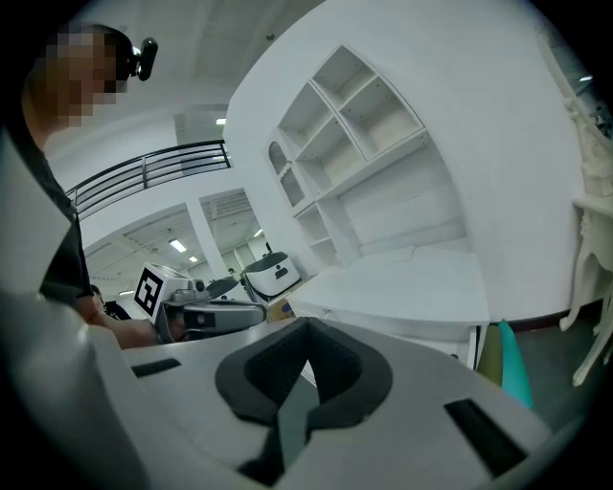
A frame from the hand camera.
1. What is the direct line distance between the spot at (261,271) and the spot at (397,255)?
[a] 65.9 centimeters [b] 127.9 centimeters
b
2. How far back from the lens is the spot at (238,152)?
[a] 208.6 centimeters [b] 583.5 centimeters [c] 293.9 centimeters [d] 414.1 centimeters
a
3. How far is it from the spot at (345,219) over to the spot at (354,178)?
[a] 6.0 centimeters [b] 19.4 centimeters [c] 35.0 centimeters [d] 10.8 centimeters
c
4. How much distance separates the camera from the spot at (261,271)?
[a] 247.8 centimeters [b] 149.3 centimeters
b
